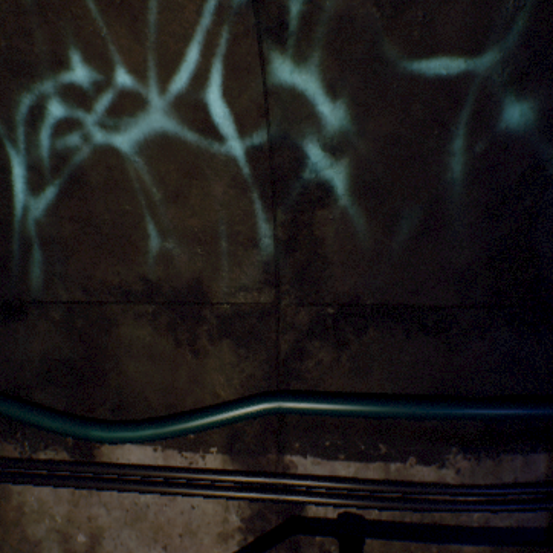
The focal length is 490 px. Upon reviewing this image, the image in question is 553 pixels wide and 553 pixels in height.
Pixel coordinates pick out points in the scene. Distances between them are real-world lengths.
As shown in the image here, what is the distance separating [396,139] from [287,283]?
106 centimetres

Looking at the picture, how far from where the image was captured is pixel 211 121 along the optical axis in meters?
2.66

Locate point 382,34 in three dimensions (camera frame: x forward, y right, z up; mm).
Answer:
(2268, 493, 1130)

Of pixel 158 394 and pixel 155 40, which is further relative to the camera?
pixel 158 394

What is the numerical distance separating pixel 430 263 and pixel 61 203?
2305 millimetres

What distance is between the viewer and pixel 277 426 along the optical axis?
316 centimetres

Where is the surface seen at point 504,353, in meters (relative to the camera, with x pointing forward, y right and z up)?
(3.06, 1.40, -0.47)

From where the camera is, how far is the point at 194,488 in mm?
3116

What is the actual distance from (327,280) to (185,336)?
1.00 m

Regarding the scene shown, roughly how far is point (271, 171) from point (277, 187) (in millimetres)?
99

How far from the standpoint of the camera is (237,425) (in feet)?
10.4

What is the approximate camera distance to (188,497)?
321cm

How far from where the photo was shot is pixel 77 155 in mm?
2859

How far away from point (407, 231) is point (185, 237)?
1349mm

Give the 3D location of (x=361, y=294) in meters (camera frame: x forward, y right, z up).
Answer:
(3.04, 0.52, -0.11)

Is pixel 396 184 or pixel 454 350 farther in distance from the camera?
pixel 454 350

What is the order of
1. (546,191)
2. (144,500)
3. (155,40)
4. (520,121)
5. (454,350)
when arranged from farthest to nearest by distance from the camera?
(144,500)
(454,350)
(546,191)
(520,121)
(155,40)

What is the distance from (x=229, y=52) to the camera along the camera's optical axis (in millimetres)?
2383

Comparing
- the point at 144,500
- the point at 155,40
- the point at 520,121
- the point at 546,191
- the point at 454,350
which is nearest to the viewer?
the point at 155,40

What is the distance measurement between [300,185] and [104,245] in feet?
4.35

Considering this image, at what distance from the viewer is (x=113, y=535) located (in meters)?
3.26

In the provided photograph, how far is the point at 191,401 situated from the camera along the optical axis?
322 cm

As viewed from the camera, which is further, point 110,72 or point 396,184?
point 396,184
